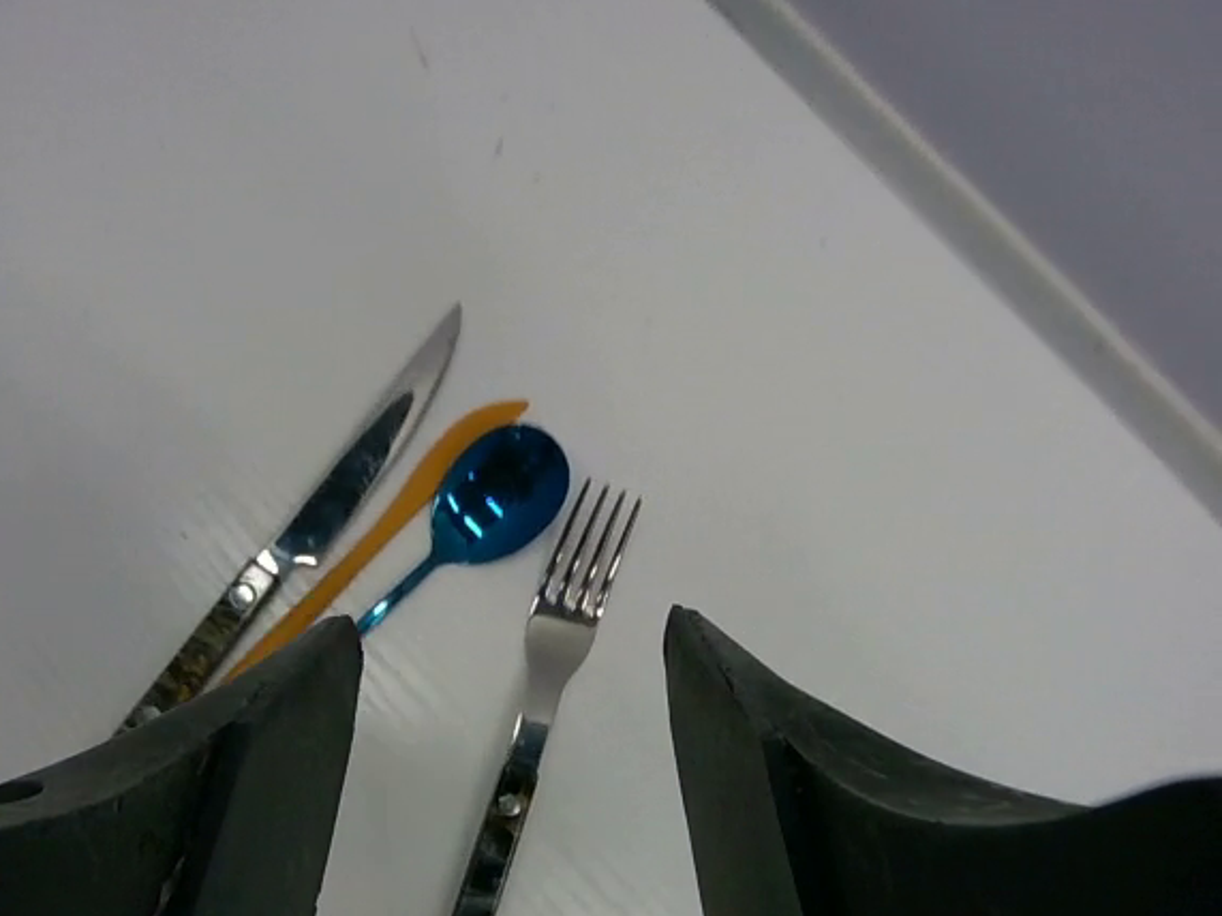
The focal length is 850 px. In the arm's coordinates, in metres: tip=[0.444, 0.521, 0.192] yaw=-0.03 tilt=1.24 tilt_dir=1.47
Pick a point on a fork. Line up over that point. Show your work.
Fork: pixel (581, 561)
Spot straight below the gripper: (443, 727)
Error right in the picture ≈ 0.047 m
Error up in the picture ≈ 0.059 m
Picture right, in the arm's axes = (cos(yaw), sin(yaw)) = (cos(-0.03), sin(-0.03)) = (1.000, -0.030)
Picture up, in the arm's axes = (-sin(yaw), cos(yaw)) = (0.030, 1.000)
Move = error right * picture right + error up * picture up = 0.047 * (1.000, -0.030) + 0.059 * (0.030, 1.000) = (0.049, 0.058) m
New position = tip + move = (0.444, 0.521) + (0.049, 0.058) = (0.493, 0.579) m
Distance to move = sqrt(0.049^2 + 0.058^2) = 0.076 m
Lined up to begin with (within 0.02 m)? 0.076 >= 0.02, so no
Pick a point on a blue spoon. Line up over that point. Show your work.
Blue spoon: pixel (495, 489)
Spot straight below the gripper: (443, 727)
Error right in the picture ≈ 0.013 m
Error up in the picture ≈ 0.077 m
Picture right, in the arm's axes = (cos(yaw), sin(yaw)) = (cos(-0.03), sin(-0.03)) = (1.000, -0.030)
Picture up, in the arm's axes = (-sin(yaw), cos(yaw)) = (0.030, 1.000)
Move = error right * picture right + error up * picture up = 0.013 * (1.000, -0.030) + 0.077 * (0.030, 1.000) = (0.015, 0.077) m
New position = tip + move = (0.444, 0.521) + (0.015, 0.077) = (0.459, 0.598) m
Distance to move = sqrt(0.015^2 + 0.077^2) = 0.078 m
Lined up to begin with (within 0.02 m)? 0.078 >= 0.02, so no
